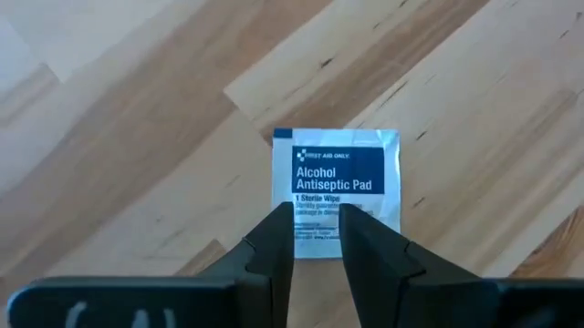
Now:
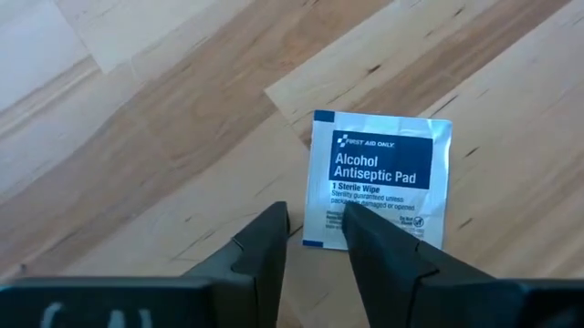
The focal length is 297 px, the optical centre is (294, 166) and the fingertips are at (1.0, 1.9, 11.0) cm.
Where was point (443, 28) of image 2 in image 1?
[390, 19]
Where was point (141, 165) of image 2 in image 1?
[109, 170]
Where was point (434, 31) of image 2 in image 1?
[382, 22]
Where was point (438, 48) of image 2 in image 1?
[386, 39]
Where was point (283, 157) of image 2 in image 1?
[245, 154]
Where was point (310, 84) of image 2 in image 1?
[267, 81]
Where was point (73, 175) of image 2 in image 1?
[42, 185]
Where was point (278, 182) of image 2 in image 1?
[241, 179]
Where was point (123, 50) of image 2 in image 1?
[78, 58]
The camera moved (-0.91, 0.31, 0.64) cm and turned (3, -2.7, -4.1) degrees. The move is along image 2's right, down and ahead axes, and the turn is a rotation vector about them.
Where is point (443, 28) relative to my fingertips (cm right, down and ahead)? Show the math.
In image 1: (390, 19)
Lens distortion: small
With the camera's turn undone = (390, 19) rotated by (-3, 2.7, 4.1) degrees = (413, 43)
Disparity in x = 413 - 443 = -30 px
Pixels from centre = 413 - 294 = 119 px
Depth = (focal length * move right - pixels from centre * move ahead) / disparity = (297 * (-0.91) - 119 * 0.64) / (-30) = (-270.27 - 76.16) / (-30) = -346.43 / (-30) = 11.5 cm
Right of the camera = (x - centre x) * depth / focal length = (443 - 294) * 11.5 / 297 = 5.8 cm
Down from the camera = (y - centre y) * depth / focal length = (28 - 166) * 11.5 / 297 = -5.3 cm
Offset = (right, down, depth) - fingertips = (5.8, -5.3, 11.5) - (1.0, 1.9, 11.0) = (4.8, -7.2, 0.5) cm
Between the fingers? no
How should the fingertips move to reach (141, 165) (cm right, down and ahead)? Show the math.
In image 1: (109, 170)
Lens distortion: small, but the parallax is too slight for a reliable depth
Depth ≈ 10.7 cm
Right of the camera = (x - centre x) * depth / focal length = (141 - 294) * 10.7 / 297 = -5.5 cm
Down from the camera = (y - centre y) * depth / focal length = (165 - 166) * 10.7 / 297 = 0.0 cm
Offset = (right, down, depth) - fingertips = (-5.5, 0.0, 10.7) - (1.0, 1.9, 11.0) = (-6.5, -1.9, -0.3) cm
Between the fingers? no
